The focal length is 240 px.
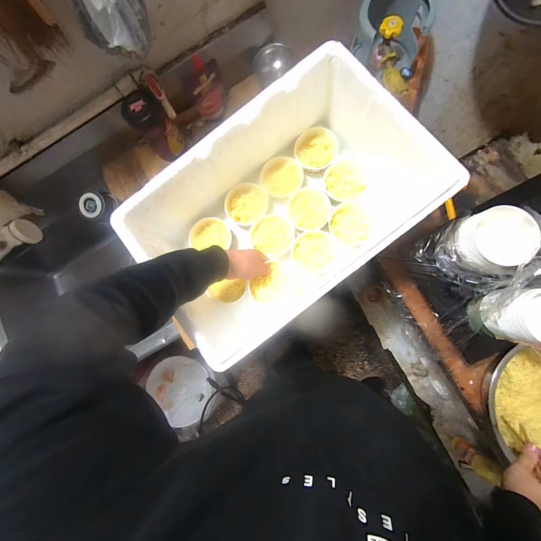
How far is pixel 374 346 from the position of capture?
4.184 feet

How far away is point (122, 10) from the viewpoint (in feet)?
1.111

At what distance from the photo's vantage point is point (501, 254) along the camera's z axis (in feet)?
1.532

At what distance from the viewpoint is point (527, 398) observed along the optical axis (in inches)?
21.46

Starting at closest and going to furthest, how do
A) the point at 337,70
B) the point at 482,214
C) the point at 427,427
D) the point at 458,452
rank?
the point at 337,70
the point at 482,214
the point at 458,452
the point at 427,427

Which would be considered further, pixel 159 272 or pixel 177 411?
pixel 177 411

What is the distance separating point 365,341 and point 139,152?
129.4 centimetres

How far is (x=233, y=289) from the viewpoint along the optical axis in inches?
22.37

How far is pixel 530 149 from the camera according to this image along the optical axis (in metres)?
0.645

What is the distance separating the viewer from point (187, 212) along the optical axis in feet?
1.814

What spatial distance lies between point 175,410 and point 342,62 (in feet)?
4.612

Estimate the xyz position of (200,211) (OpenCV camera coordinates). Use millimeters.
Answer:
(-174, -145, 591)

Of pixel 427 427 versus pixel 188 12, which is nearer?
pixel 188 12

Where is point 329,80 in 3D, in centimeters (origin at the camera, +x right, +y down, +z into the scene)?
(11.8, -37.9, 47.5)

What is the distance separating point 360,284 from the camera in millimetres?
1138

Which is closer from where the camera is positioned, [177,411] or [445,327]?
[445,327]

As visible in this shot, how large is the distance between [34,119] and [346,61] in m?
0.713

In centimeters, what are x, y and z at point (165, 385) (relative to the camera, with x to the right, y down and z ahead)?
(-49.2, 53.7, 111.5)

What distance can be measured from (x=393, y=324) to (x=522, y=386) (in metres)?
0.540

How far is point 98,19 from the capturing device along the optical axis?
12.80 inches

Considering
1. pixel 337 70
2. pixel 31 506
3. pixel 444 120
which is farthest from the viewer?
pixel 444 120

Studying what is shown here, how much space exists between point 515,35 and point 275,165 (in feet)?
2.067

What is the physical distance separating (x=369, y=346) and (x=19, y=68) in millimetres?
1501
